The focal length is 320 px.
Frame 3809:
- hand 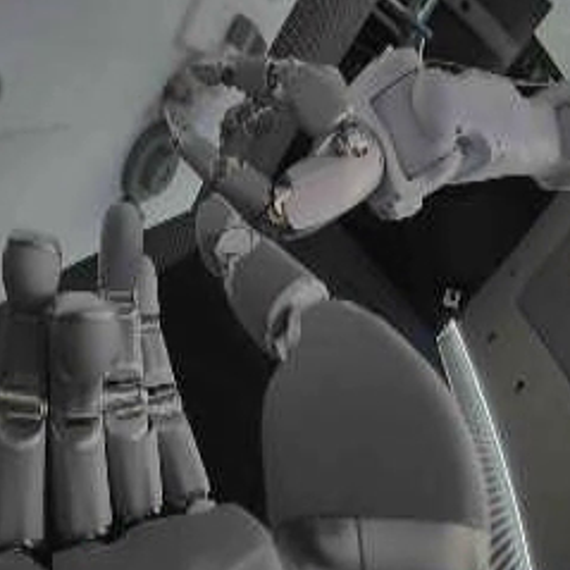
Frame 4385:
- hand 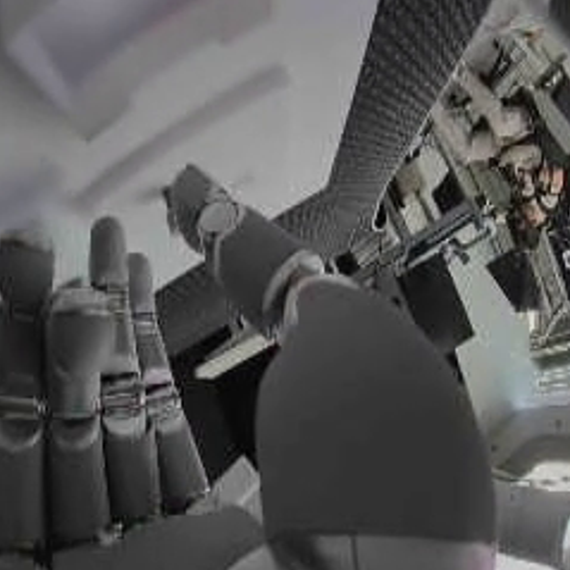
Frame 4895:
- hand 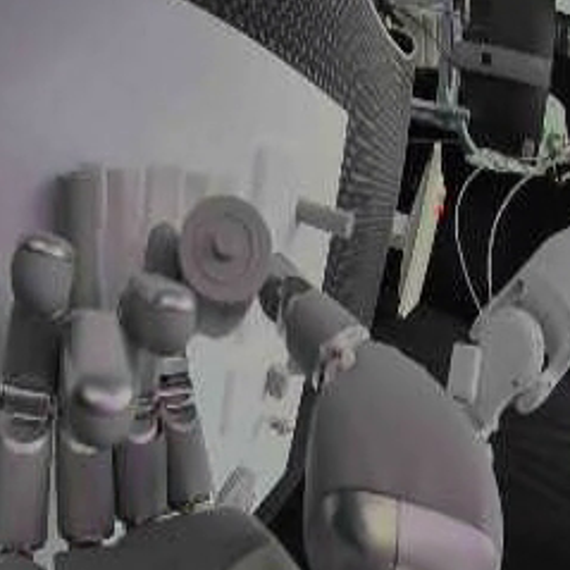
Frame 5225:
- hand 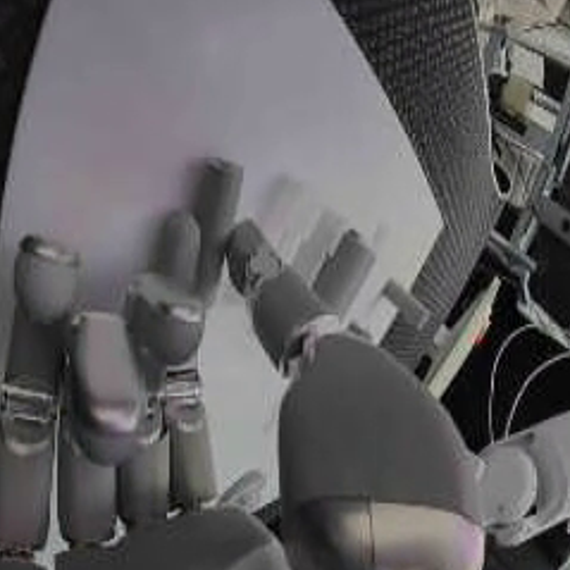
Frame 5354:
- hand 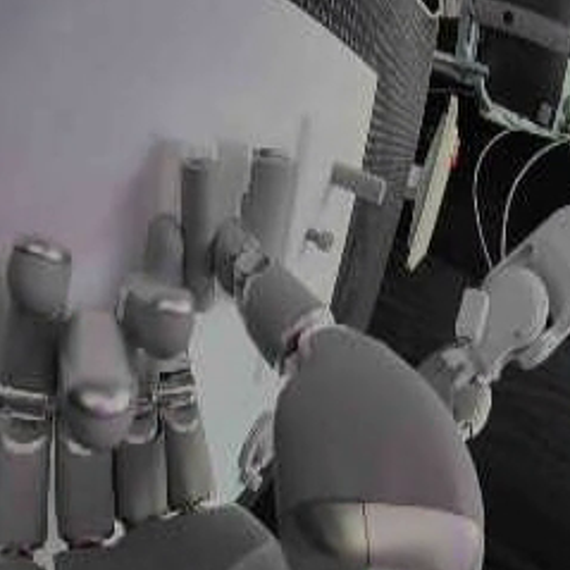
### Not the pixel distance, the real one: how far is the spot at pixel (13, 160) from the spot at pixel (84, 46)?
3.7 centimeters

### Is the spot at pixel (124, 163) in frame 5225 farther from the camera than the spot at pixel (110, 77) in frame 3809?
No

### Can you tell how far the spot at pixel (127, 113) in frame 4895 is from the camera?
11.4 centimeters

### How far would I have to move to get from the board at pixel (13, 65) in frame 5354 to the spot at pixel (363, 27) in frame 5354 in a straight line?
28.6 centimeters

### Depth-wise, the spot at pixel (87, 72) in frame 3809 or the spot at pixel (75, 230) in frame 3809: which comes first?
The spot at pixel (87, 72) in frame 3809

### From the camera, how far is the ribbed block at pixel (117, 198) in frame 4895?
11.3 centimeters

